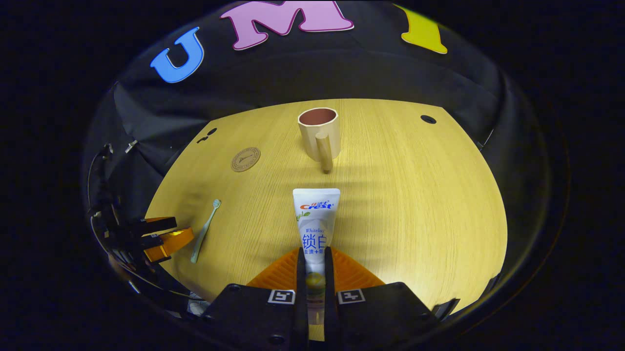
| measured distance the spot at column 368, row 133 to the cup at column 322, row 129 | 16cm |
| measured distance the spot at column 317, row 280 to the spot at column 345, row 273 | 3cm |
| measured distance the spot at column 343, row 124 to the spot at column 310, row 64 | 26cm |
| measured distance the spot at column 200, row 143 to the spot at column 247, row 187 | 46cm |
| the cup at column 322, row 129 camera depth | 27cm |
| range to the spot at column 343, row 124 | 41cm |
